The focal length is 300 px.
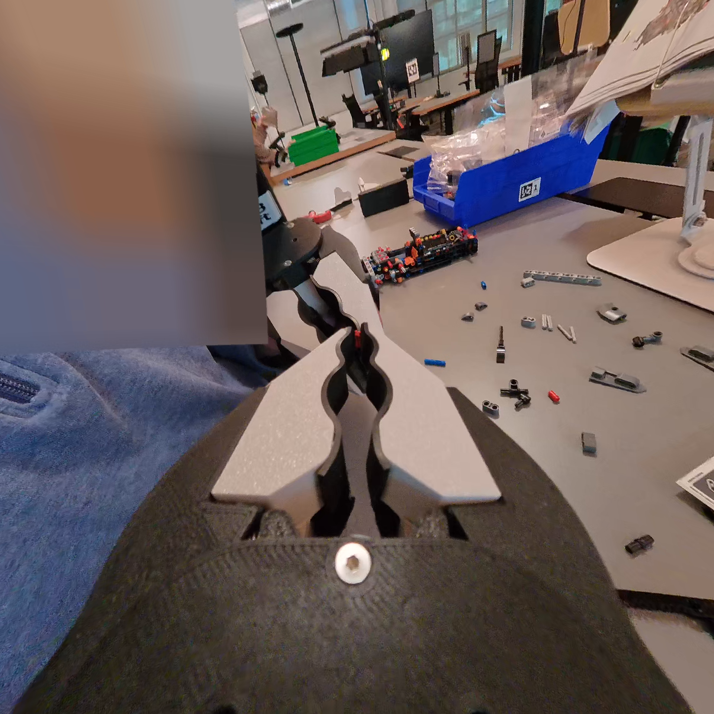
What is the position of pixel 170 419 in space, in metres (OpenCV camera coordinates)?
(-0.140, 0.047, 0.225)

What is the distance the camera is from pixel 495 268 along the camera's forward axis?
455mm

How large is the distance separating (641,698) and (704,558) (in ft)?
0.748

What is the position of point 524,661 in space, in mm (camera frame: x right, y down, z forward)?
(22, 41, 40)

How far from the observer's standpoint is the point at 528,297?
1.262 ft

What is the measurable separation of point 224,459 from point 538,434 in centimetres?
26.3

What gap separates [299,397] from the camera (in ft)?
0.294

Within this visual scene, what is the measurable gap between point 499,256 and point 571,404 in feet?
0.975

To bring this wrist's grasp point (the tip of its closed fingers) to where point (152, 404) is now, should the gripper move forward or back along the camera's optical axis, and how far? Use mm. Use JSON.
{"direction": "forward", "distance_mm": 66}

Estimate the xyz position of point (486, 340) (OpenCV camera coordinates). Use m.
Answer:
(0.152, -0.020, 0.351)

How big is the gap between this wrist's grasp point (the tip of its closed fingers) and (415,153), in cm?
141.9

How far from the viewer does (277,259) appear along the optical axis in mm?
225

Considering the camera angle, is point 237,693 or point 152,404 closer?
point 237,693

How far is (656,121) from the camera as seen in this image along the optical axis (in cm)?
250.0

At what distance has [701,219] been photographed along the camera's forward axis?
0.361m

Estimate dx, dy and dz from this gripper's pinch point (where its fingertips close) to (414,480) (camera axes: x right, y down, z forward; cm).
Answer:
(1.2, 4.2, -8.6)

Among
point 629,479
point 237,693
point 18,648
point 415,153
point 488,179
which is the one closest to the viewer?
point 237,693

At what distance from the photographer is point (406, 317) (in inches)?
16.72

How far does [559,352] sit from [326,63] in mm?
2069

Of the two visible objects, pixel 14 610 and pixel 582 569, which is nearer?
pixel 582 569

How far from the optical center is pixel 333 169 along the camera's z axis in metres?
1.547

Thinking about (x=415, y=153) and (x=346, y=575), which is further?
(x=415, y=153)

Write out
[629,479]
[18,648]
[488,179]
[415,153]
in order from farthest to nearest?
1. [415,153]
2. [488,179]
3. [629,479]
4. [18,648]

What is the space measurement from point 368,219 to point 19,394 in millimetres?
763

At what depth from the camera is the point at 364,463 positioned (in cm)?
27.8

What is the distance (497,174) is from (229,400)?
0.563m

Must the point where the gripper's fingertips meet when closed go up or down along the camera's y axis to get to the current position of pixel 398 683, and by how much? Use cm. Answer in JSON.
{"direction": "down", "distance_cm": 5.6}
